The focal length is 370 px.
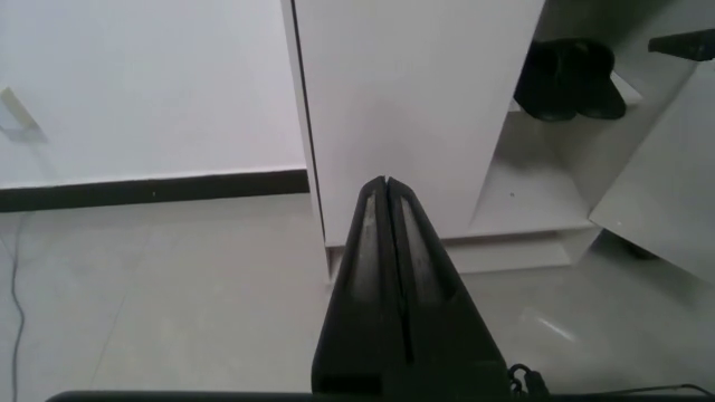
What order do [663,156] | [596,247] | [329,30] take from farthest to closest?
1. [596,247]
2. [663,156]
3. [329,30]

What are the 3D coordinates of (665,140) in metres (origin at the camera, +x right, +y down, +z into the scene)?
(0.347, -0.072, 0.398)

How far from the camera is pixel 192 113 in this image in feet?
1.909

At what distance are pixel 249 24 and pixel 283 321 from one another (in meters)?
0.434

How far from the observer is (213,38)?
19.85 inches

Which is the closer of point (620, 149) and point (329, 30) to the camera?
point (329, 30)

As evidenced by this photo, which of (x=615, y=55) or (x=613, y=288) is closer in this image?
(x=615, y=55)

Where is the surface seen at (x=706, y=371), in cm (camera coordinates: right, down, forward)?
(51.8, 24.5, 52.4)

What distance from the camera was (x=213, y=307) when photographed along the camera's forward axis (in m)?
0.577

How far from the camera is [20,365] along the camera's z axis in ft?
1.733

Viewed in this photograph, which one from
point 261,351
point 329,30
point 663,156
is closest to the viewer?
point 329,30

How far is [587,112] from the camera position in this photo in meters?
0.409

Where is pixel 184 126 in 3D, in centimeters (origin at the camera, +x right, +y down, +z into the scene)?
(-27.9, -12.8, 59.9)

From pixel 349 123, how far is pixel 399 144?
0.203 ft

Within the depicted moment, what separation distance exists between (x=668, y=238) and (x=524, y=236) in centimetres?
21.5

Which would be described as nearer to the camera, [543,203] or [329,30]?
[329,30]

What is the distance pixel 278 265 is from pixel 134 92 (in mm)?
351

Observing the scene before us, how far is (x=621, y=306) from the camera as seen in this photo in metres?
0.583

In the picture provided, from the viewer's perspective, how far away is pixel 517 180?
581 mm

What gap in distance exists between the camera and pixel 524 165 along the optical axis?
0.599 m

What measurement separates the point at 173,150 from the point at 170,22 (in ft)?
0.709

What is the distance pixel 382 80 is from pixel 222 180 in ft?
1.435

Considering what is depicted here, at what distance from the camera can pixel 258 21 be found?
0.493 m
